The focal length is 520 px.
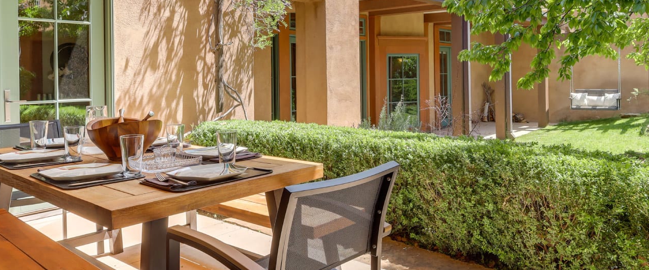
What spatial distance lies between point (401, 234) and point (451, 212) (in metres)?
0.65

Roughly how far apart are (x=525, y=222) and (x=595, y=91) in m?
11.7

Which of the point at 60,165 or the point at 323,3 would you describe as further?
the point at 323,3

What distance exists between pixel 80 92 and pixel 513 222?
12.7 ft

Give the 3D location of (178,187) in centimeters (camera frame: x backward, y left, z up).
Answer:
(-197, 53, -19)

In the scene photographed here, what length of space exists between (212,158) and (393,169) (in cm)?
110

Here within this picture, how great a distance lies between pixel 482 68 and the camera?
14294mm

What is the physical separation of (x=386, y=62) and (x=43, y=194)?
31.3 feet

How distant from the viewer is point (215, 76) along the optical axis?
5889 millimetres

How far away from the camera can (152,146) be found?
289 cm

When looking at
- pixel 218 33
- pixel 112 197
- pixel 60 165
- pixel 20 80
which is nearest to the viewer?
pixel 112 197

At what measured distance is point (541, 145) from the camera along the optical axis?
331 centimetres

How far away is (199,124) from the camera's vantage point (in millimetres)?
5678

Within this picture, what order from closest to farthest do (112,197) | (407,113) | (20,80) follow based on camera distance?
(112,197) → (20,80) → (407,113)

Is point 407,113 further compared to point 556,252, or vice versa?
point 407,113

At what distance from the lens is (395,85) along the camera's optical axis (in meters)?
11.4

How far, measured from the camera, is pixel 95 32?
192 inches

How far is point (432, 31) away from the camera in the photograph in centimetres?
1280

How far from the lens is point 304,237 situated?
1.60m

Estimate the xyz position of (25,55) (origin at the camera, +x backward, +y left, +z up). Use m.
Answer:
(-4.50, 2.41, 0.64)

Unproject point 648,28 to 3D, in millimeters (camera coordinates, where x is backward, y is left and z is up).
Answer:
(-6838, -4429, 1465)

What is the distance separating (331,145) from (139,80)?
2.31 meters
